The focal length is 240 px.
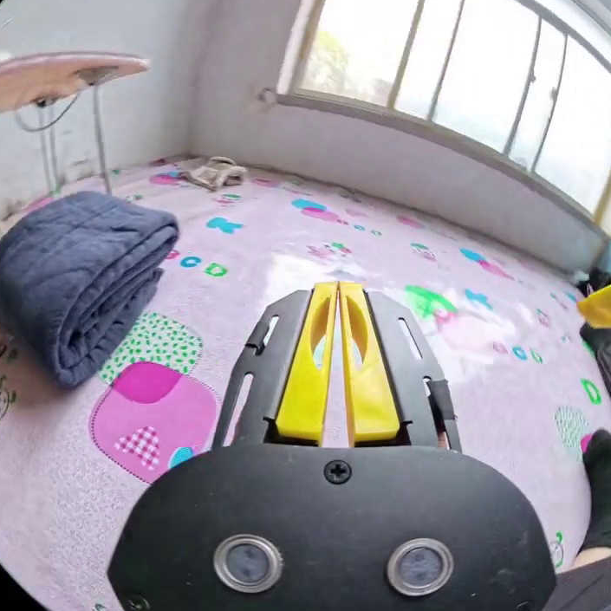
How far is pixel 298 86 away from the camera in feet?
3.49

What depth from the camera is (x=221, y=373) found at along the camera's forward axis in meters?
0.28

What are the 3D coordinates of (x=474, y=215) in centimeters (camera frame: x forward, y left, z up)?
(113.8, -97.4, 51.6)

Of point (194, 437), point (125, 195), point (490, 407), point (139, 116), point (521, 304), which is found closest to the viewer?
point (194, 437)

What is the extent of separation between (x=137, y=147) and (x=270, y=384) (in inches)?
60.04

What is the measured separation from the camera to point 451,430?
59 millimetres

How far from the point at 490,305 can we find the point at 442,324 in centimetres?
25.0

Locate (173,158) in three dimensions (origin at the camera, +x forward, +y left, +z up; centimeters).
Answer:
(123.1, 84.0, 88.4)

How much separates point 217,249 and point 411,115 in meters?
1.31

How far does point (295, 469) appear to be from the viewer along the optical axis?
5.0 centimetres

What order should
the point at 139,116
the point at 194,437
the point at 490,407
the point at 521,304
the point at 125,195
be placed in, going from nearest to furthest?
the point at 194,437, the point at 490,407, the point at 521,304, the point at 125,195, the point at 139,116

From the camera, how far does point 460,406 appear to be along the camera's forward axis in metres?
0.29

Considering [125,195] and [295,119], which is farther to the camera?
[295,119]

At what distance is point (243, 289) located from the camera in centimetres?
42.1

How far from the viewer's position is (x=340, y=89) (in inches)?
41.45

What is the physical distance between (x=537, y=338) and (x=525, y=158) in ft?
4.56

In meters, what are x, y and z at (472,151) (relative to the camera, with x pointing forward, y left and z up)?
(0.937, -0.877, 0.816)

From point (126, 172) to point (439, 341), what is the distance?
146.4 centimetres

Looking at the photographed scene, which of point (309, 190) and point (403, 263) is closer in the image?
point (403, 263)

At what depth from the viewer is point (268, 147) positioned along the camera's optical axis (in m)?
1.22

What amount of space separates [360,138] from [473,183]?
678 millimetres

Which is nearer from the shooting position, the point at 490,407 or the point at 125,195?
the point at 490,407

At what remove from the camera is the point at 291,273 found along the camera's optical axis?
19.13 inches
